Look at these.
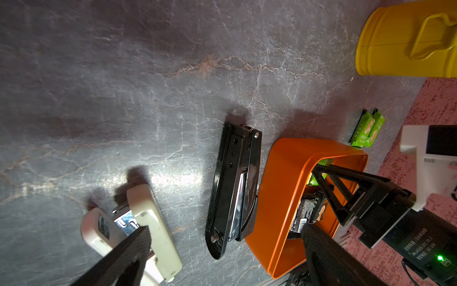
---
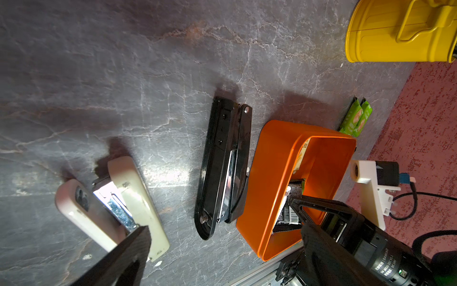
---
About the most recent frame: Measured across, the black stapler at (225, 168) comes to 5.4 cm.
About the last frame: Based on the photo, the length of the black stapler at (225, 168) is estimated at 12.6 cm.
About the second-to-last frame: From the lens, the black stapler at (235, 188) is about 17.1 cm away.
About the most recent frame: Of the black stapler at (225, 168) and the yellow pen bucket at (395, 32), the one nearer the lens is the black stapler.
